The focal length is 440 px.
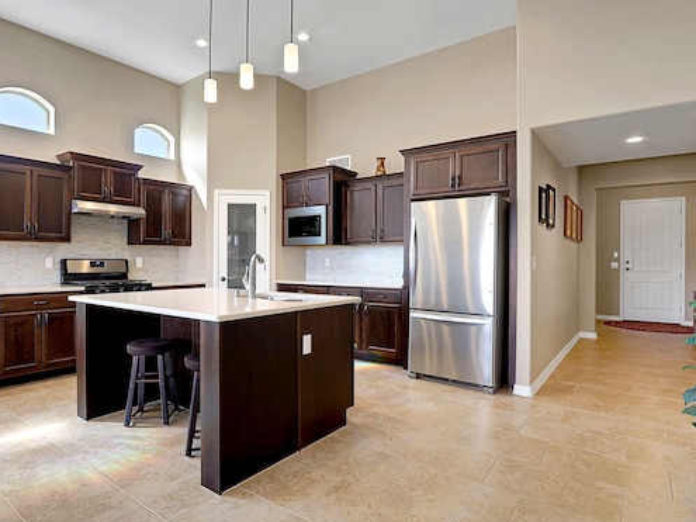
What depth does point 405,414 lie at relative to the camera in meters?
3.43

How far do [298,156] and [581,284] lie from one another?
15.2 feet

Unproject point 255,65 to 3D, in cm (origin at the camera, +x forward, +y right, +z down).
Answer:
(552, -119, -247)

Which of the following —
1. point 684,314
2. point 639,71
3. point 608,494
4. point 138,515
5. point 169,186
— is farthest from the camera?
point 684,314

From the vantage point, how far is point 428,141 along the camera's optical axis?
5.36 metres

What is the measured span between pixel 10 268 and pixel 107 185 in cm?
129

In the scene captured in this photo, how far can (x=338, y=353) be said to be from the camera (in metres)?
3.04

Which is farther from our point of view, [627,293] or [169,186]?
[627,293]

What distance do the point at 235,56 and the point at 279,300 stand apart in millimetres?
3669

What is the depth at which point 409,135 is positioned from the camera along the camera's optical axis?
5496 millimetres

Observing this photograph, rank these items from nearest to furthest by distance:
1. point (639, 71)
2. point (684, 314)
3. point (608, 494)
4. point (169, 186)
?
point (608, 494) < point (639, 71) < point (169, 186) < point (684, 314)

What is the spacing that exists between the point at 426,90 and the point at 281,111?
1903 millimetres

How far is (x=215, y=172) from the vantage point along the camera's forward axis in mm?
5632

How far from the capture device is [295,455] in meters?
2.65

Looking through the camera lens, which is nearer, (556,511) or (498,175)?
(556,511)

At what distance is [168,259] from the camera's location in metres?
5.77

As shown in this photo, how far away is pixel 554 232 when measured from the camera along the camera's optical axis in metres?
5.07

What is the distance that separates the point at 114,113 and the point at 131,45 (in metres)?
0.82

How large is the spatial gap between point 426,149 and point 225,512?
3703 millimetres

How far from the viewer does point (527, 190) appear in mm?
4013

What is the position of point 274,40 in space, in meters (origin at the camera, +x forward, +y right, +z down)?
(4.92, -0.83, -2.47)

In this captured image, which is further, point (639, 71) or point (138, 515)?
point (639, 71)

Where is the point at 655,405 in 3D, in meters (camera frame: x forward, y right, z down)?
(3.79, 2.49, 1.18)
